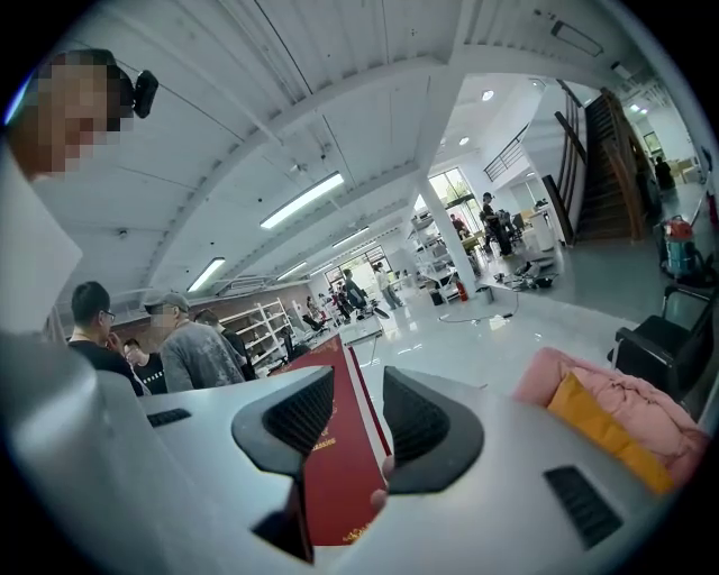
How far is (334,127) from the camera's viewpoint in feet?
4.694

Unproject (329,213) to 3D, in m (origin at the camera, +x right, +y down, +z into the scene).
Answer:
(-0.587, -1.314, 3.123)

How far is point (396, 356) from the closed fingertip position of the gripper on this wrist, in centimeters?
268.2

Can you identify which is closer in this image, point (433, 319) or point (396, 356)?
point (396, 356)

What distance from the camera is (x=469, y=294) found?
9.894ft

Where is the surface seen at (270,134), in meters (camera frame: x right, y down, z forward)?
(-0.711, -1.168, 0.986)

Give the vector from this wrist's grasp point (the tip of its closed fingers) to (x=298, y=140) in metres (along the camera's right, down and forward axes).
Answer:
(-0.642, -1.534, 1.306)

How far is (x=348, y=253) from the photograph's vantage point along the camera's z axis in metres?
4.323

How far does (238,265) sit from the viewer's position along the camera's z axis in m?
3.520

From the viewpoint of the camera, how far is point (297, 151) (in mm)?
1543

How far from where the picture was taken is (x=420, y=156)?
2.410 metres

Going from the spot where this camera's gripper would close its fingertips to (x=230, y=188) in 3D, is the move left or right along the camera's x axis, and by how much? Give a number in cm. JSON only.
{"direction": "left", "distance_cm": 149.3}

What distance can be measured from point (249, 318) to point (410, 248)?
4.692 meters

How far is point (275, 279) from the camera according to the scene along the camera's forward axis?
412.9 cm

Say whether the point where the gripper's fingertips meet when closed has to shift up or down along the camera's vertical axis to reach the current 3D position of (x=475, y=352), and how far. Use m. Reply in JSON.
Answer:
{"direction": "down", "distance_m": 0.764}

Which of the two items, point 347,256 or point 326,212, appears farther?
point 347,256

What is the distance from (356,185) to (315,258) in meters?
2.138

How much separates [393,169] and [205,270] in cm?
372.4

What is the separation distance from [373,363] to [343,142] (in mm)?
3178

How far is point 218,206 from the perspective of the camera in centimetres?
164.9

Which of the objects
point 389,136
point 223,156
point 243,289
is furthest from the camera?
point 243,289

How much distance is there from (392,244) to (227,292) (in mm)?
4564

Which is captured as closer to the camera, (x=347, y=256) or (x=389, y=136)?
(x=389, y=136)

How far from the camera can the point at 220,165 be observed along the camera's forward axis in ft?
3.725

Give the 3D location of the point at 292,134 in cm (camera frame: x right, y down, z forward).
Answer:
(-67.1, -147.0, 129.7)

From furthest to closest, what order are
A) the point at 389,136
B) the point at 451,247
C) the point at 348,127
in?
the point at 451,247
the point at 389,136
the point at 348,127

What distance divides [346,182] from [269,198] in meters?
1.290
